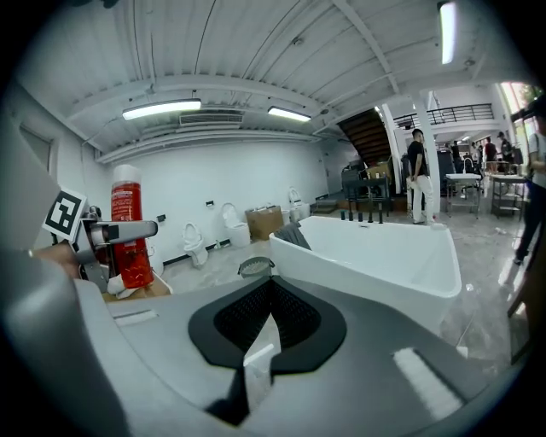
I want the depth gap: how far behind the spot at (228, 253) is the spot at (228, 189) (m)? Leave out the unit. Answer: 0.56
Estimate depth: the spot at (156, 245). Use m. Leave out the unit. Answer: 2.11
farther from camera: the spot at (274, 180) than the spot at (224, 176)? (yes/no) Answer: Yes.
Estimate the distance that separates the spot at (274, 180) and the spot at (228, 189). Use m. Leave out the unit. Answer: 1.32
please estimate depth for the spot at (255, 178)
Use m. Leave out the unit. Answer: 3.26
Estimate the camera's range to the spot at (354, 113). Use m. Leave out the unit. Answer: 2.45
